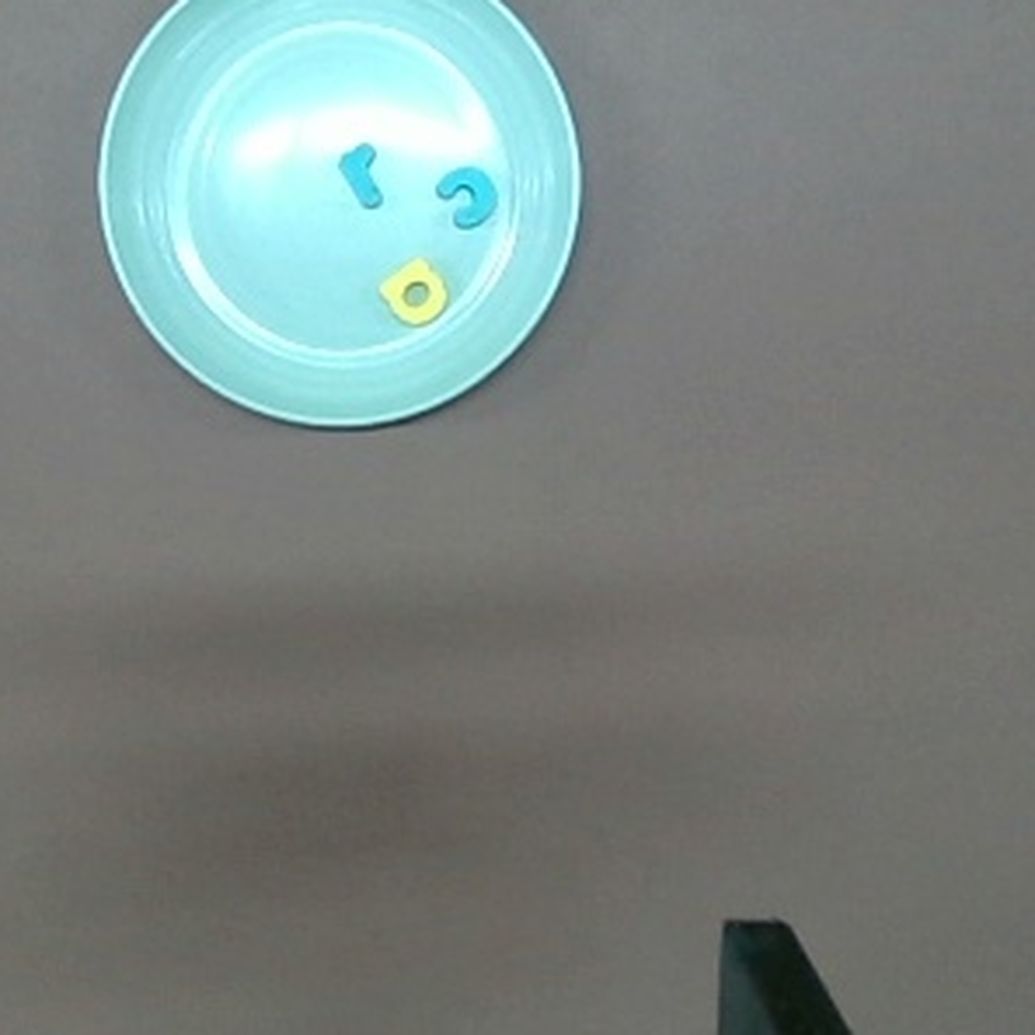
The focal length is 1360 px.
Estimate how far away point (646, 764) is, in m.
0.607
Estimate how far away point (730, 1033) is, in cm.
14.1
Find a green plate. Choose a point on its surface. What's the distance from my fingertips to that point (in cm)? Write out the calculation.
Where the fingertips would meet: pixel (326, 951), depth ≈ 16.4 cm
Green plate: pixel (343, 144), depth ≈ 56.9 cm
Ahead = object depth - fingertip depth = 56.9 - 16.4 = 40.5 cm
Right of the fingertips ≈ -1.8 cm
Down from the fingertips ≈ -18.7 cm
Straight-line distance = √(ahead² + right² + down²) = √(40.5² + (-1.8)² + (-18.7)²) = 44.6 cm
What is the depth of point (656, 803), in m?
0.609
